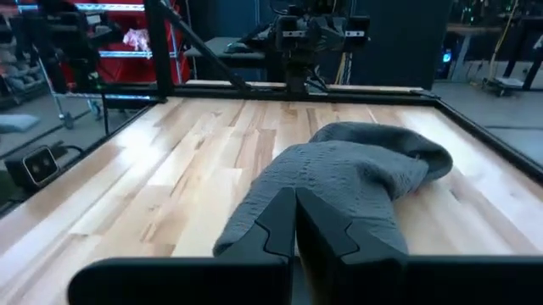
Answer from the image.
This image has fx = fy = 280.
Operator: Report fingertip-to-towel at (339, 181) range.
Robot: 6.6 inches, roughly.
